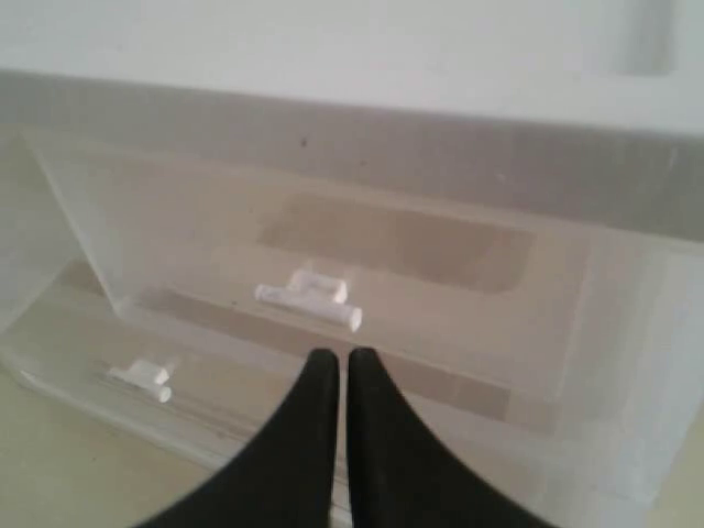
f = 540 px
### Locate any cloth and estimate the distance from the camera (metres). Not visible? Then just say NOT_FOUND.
NOT_FOUND

### Is there a white tab handle in view?
Yep.

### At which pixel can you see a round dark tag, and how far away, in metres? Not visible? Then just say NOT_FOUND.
NOT_FOUND

